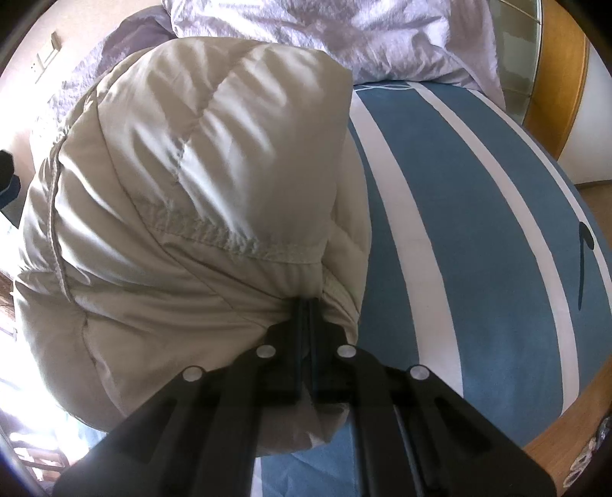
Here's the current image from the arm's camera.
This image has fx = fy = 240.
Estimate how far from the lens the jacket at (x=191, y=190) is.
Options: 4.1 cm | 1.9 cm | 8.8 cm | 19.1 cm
8.8 cm
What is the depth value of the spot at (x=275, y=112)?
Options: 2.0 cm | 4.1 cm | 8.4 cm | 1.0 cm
8.4 cm
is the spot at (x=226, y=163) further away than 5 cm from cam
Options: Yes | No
Yes
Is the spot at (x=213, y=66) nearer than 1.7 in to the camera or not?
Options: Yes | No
No
